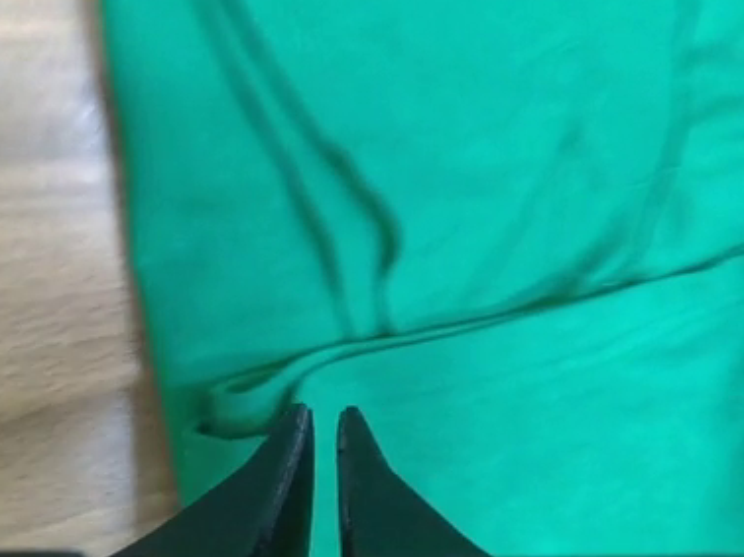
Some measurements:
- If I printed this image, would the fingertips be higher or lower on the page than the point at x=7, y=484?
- The fingertips are higher in the image.
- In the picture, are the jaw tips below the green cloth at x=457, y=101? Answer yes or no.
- Yes.
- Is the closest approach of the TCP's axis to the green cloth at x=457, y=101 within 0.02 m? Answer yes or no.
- No.
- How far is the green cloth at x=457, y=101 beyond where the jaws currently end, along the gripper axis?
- 0.097 m along the approach axis.
